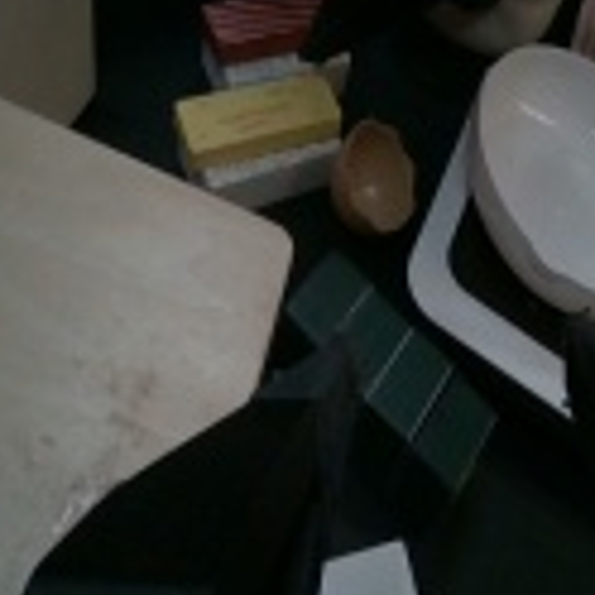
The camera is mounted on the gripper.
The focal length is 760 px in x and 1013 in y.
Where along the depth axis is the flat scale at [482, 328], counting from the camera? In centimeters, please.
32.5
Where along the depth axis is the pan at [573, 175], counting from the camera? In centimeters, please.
36.2
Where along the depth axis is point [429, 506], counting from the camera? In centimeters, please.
29.9
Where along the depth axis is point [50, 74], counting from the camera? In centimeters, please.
33.2
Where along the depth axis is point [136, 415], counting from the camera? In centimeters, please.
19.5
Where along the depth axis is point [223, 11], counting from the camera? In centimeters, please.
38.4
